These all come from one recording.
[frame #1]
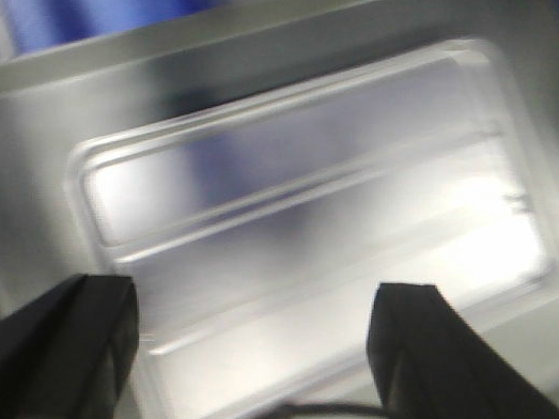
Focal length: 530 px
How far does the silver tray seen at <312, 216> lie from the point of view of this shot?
28.3 cm
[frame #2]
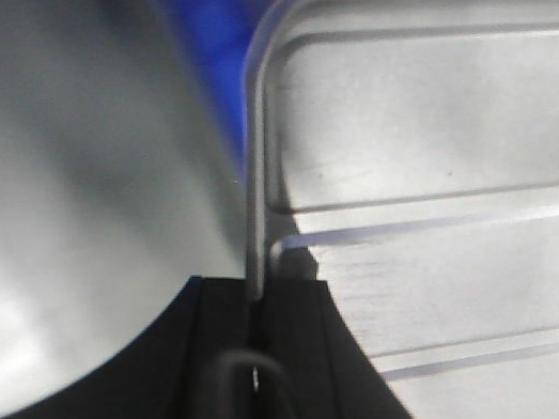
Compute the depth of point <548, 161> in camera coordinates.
14.4 cm
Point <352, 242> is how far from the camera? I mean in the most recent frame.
14.1 cm
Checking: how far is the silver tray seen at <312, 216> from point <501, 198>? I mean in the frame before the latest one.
11.4 cm
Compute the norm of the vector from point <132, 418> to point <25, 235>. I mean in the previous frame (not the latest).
9.4 cm
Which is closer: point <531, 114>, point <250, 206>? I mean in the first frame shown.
Point <250, 206>
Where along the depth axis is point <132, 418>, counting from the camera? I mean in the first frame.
23.0 cm
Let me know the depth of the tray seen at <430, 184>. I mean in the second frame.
14.1 cm
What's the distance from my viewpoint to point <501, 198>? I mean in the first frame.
31.3 cm
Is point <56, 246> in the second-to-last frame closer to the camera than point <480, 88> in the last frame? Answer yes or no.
No
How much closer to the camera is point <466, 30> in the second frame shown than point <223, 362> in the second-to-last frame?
12.9 cm
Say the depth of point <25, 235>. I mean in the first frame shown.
23.0 cm
